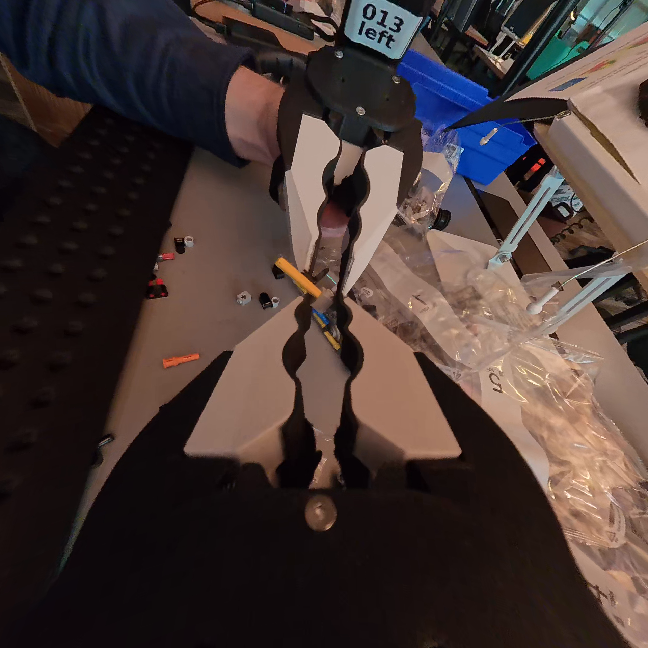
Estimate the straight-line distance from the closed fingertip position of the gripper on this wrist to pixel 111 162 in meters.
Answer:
0.256

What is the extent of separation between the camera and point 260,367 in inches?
3.43

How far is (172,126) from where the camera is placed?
275mm

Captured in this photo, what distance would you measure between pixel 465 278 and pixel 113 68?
1.454 feet

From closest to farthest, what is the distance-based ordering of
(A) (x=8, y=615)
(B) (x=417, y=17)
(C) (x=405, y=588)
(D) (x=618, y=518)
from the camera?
(C) (x=405, y=588), (A) (x=8, y=615), (B) (x=417, y=17), (D) (x=618, y=518)

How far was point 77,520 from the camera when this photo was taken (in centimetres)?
14.8

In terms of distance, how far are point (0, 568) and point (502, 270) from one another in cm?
56.2

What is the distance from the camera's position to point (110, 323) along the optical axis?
184 millimetres

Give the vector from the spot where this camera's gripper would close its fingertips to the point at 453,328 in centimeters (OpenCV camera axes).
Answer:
(12.5, 2.0, 11.1)

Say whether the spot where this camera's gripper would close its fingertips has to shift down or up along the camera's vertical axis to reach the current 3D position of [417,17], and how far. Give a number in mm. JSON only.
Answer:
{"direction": "up", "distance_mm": 151}

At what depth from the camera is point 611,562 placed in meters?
0.220

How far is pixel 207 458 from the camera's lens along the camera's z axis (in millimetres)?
62

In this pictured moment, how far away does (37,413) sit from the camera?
5.76 inches

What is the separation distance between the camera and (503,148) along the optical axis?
0.525 meters

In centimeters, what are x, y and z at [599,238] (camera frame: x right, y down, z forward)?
(255.8, -79.5, 252.7)

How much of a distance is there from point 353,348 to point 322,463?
0.462 feet

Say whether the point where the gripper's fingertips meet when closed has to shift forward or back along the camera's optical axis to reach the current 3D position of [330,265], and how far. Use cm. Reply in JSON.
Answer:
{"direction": "forward", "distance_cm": 14.5}

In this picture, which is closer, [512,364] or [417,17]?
[417,17]

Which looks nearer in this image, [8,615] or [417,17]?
[8,615]

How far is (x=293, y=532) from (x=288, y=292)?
0.787ft

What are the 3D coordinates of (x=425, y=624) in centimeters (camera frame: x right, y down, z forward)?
(1.4, 4.2, 3.8)

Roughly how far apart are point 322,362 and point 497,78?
3.175 m

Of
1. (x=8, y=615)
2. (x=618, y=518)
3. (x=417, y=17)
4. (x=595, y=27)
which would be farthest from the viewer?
(x=595, y=27)

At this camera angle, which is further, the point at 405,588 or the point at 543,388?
the point at 543,388

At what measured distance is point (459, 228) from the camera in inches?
18.28

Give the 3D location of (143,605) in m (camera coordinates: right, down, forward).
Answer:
(-0.026, 0.041, 0.039)

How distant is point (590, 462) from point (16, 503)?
42.8cm
